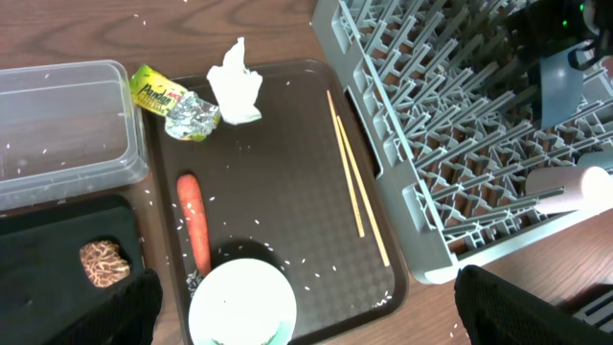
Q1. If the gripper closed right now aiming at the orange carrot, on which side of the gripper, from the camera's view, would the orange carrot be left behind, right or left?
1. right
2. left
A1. 2.

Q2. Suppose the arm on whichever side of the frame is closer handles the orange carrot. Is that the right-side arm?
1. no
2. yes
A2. 1.

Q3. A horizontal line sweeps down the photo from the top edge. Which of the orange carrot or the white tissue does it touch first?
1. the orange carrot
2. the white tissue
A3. 2.

